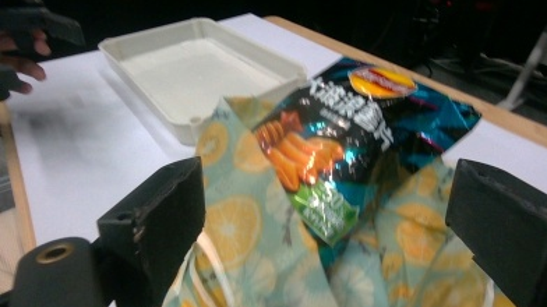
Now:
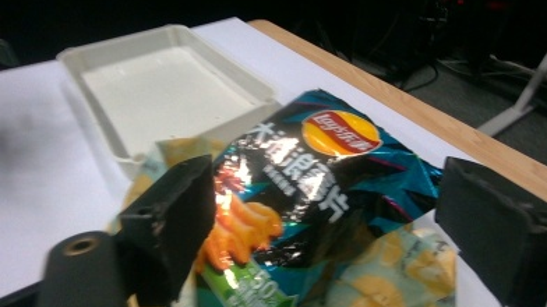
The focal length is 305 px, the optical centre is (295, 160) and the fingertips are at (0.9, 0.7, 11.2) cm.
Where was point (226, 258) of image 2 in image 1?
[297, 182]
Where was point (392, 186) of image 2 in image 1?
[427, 124]
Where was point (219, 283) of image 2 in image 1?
[295, 200]
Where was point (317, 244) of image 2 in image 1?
[372, 167]
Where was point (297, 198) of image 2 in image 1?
[354, 130]
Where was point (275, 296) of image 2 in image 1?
[343, 206]
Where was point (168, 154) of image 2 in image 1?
[232, 107]
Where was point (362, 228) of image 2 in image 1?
[400, 165]
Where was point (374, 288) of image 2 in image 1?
[415, 211]
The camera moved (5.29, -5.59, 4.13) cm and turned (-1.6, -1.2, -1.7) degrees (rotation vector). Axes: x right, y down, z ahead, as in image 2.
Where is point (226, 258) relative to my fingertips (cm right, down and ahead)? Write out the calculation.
Match in image 1: (297, 182)
Lens distortion: small
Corrected for the turn = (297, 182) rotated by (1.6, 1.2, 1.7) degrees = (303, 174)
Parallax in y = 174 - 258 = -84 px
Pixels from centre = 174 - 160 = 14 px
Depth = (focal length * move down - pixels from centre * move ahead) / parallax = (305 * (-5.59) - 14 * 4.13) / (-84) = (-1704.95 - 57.82) / (-84) = -1762.77 / (-84) = 21.0 cm
Right of the camera = (x - centre x) * depth / focal length = (226 - 295) * 21.0 / 305 = -4.8 cm
Down from the camera = (y - centre y) * depth / focal length = (258 - 160) * 21.0 / 305 = 6.7 cm
Offset = (right, down, depth) - fingertips = (-4.8, 6.7, 21.0) - (0.9, 0.7, 11.2) = (-5.7, 6.0, 9.8) cm
Between the fingers? no
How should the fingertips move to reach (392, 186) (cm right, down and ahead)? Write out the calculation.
Match in image 1: (427, 124)
Lens distortion: small
Corrected for the turn = (427, 124) rotated by (1.6, 1.2, 1.7) degrees = (436, 119)
Parallax in y = 119 - 186 = -67 px
Pixels from centre = 119 - 160 = -41 px
Depth = (focal length * move down - pixels from centre * move ahead) / parallax = (305 * (-5.59) - (-41) * 4.13) / (-67) = (-1704.95 - (-169.33)) / (-67) = -1535.62 / (-67) = 22.9 cm
Right of the camera = (x - centre x) * depth / focal length = (392 - 295) * 22.9 / 305 = 7.3 cm
Down from the camera = (y - centre y) * depth / focal length = (186 - 160) * 22.9 / 305 = 2.0 cm
Offset = (right, down, depth) - fingertips = (7.3, 2.0, 22.9) - (0.9, 0.7, 11.2) = (6.4, 1.3, 11.7) cm
Between the fingers? no
